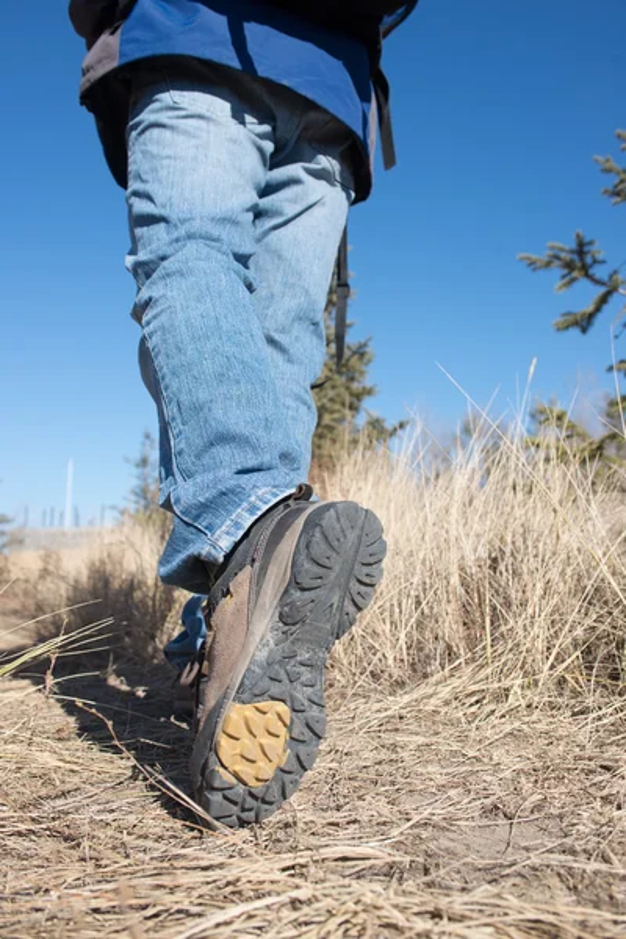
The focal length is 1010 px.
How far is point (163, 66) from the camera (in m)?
1.179
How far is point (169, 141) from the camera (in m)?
1.159
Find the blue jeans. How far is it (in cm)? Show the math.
Location: (230, 296)
Edge pixels: (202, 587), (235, 75)
Apparent size = √((235 − 202)² + (587 − 75)²) = 513 px
True size ≈ 58.4 cm
Depth = focal length × true size ÷ apparent size = 1010 × 58.4 ÷ 513 = 115.0 cm
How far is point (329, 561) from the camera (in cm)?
99.4
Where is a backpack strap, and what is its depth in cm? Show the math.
Location: (341, 298)
Edge pixels: (338, 366), (346, 226)
Apparent size = √((346 − 338)² + (366 − 226)²) = 140 px
True size ≈ 23.1 cm
Depth = focal length × true size ÷ apparent size = 1010 × 23.1 ÷ 140 = 166.7 cm
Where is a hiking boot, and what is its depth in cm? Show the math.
Location: (277, 651)
Edge pixels: (221, 820), (324, 504)
Apparent size = √((324 − 221)² + (820 − 504)²) = 332 px
True size ≈ 32.8 cm
Depth = focal length × true size ÷ apparent size = 1010 × 32.8 ÷ 332 = 99.8 cm
